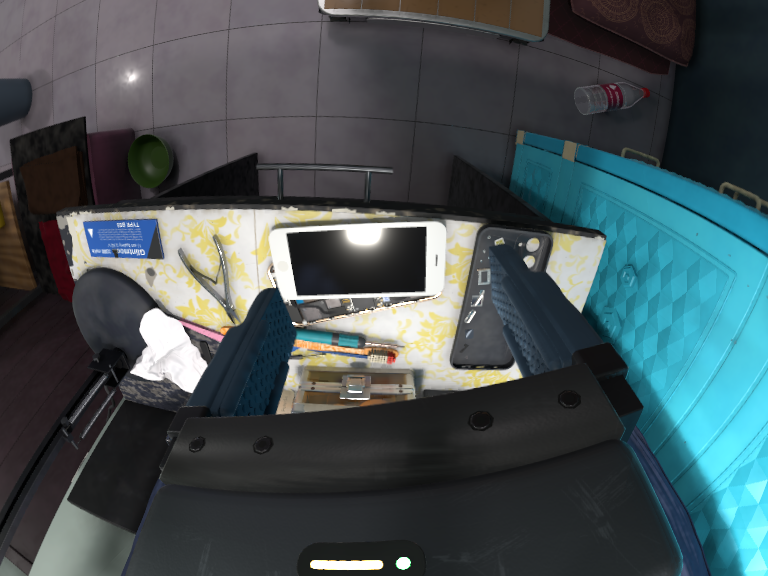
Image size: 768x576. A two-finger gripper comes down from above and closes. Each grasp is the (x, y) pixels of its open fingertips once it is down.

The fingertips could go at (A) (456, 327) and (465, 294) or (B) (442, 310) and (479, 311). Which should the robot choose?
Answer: B

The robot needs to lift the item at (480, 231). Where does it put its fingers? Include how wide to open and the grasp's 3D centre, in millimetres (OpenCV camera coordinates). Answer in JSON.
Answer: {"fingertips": [[450, 302], [475, 303]], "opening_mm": 25, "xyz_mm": [76, 14, 321]}

